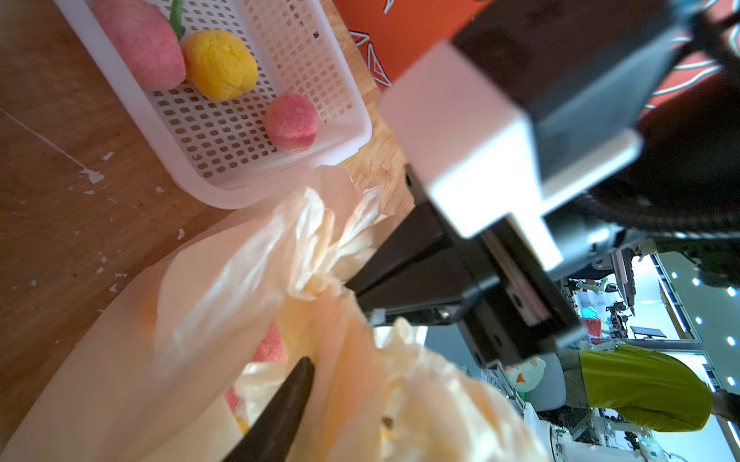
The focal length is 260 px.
Question: If you counted objects on each side of the photo's vertical midline, which side's count, left or right, would include the white basket at (x=222, y=161)?
[A] right [B] left
Answer: [B]

Question: Which way should the white basket at (x=222, y=161) slide to get closer to the centre of the photo, left or right?
[A] left [B] right
Answer: [B]

